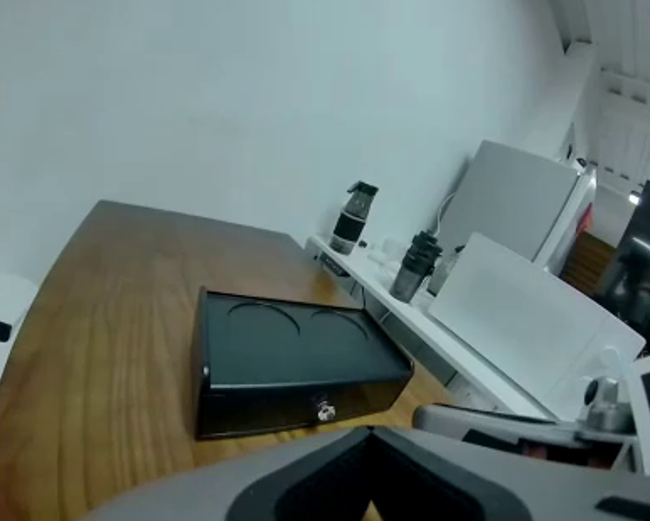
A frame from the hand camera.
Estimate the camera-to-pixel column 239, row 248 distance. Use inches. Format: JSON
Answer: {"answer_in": 25.5}
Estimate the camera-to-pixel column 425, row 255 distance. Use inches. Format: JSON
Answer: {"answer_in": 24.4}
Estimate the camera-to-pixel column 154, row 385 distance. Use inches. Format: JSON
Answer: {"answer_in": 8.7}
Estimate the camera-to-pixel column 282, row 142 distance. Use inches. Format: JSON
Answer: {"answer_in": 30.6}
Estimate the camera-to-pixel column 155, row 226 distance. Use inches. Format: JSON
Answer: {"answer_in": 22.6}
